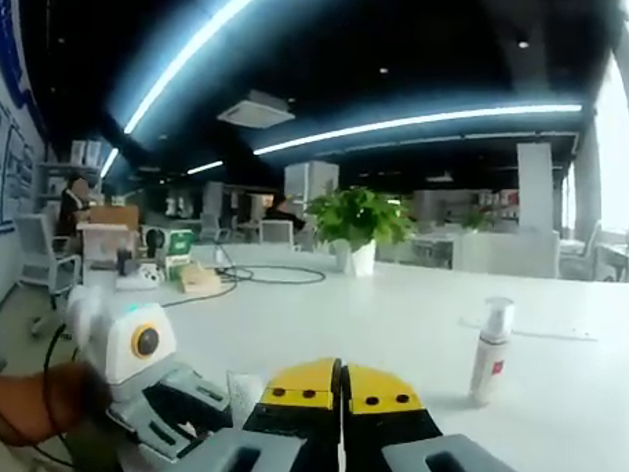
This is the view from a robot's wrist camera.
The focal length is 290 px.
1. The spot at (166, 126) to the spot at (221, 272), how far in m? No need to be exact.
4.4 m
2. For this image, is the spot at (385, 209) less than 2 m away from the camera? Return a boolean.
true
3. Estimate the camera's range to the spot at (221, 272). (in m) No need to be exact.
1.0 m
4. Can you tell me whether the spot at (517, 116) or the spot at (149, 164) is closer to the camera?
the spot at (517, 116)
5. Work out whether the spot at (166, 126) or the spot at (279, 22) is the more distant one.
the spot at (166, 126)
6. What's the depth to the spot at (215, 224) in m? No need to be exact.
5.3 m
